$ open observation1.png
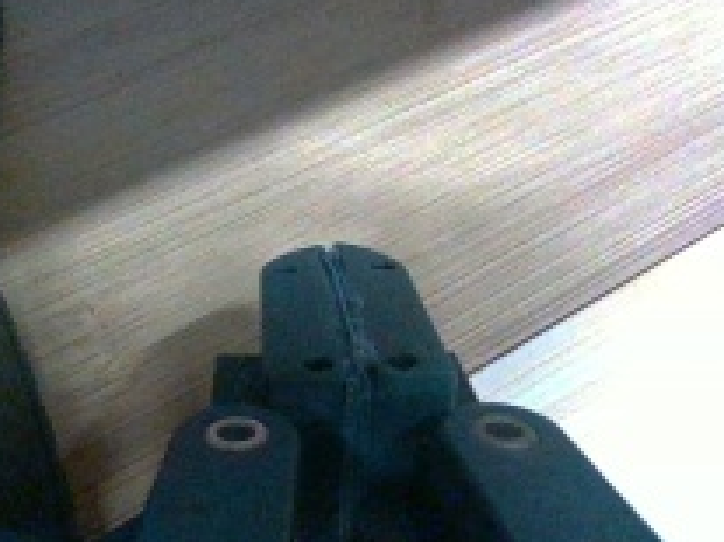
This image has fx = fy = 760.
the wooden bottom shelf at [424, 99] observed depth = 5.9 inches
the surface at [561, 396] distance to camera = 4.5 inches
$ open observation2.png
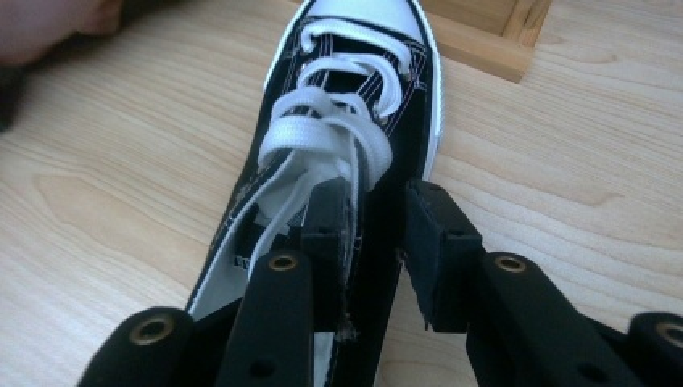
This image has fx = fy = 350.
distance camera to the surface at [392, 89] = 6.1 inches
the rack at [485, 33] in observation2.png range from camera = 8.5 inches
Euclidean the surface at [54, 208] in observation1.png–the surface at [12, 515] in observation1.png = 2.5 inches
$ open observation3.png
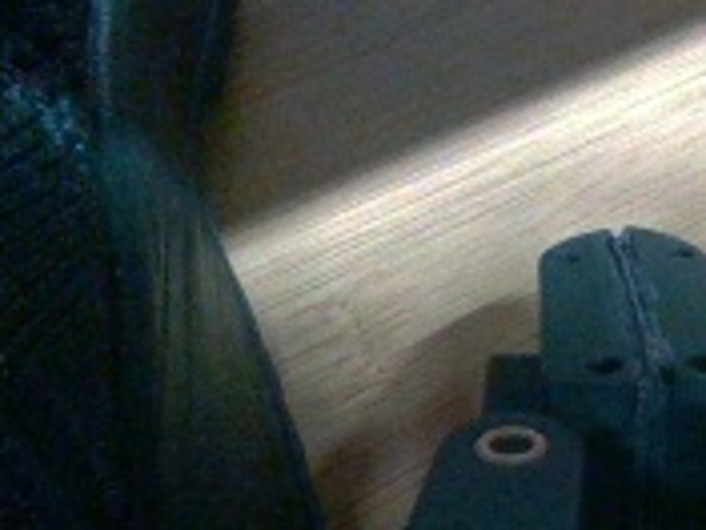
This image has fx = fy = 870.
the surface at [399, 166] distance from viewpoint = 5.4 inches
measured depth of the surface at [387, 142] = 5.5 inches
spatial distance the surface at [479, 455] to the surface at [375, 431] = 1.8 inches
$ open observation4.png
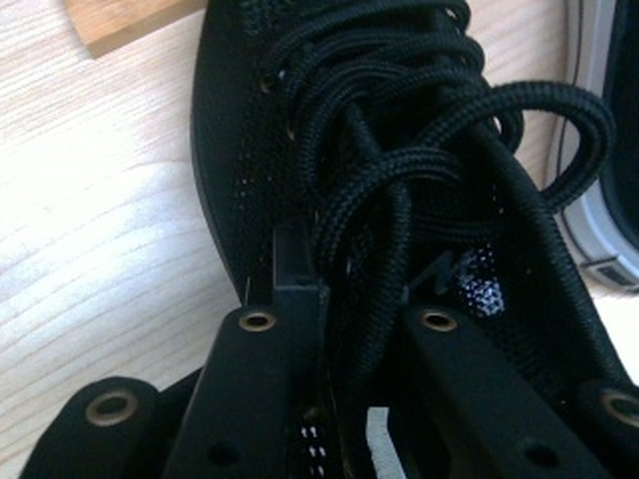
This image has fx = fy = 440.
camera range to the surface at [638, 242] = 6.1 inches
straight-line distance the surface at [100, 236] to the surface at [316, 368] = 4.9 inches
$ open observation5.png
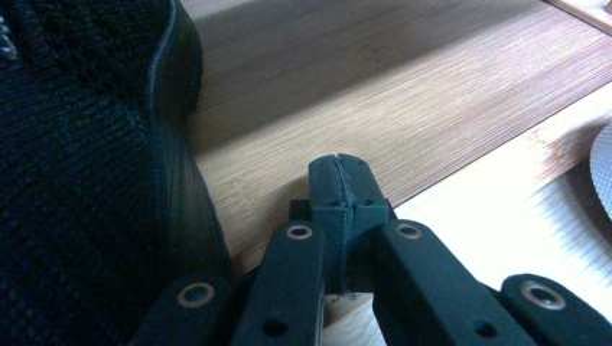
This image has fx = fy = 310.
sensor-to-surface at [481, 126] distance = 5.2 inches
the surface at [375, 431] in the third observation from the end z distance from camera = 4.4 inches
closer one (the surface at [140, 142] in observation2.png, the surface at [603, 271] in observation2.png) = the surface at [603, 271] in observation2.png
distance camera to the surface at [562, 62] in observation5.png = 5.9 inches
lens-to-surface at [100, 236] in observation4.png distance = 6.6 inches
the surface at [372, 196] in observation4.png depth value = 3.4 inches
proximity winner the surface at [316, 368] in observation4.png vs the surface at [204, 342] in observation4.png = the surface at [316, 368] in observation4.png
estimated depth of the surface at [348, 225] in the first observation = 5.1 inches
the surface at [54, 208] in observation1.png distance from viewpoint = 5.0 inches
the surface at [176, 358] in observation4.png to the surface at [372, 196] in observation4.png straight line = 4.4 inches
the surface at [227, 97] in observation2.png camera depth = 8.2 inches
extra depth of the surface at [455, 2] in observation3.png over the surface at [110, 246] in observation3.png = 2.4 inches
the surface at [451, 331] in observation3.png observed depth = 4.7 inches
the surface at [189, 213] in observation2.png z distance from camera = 7.1 inches
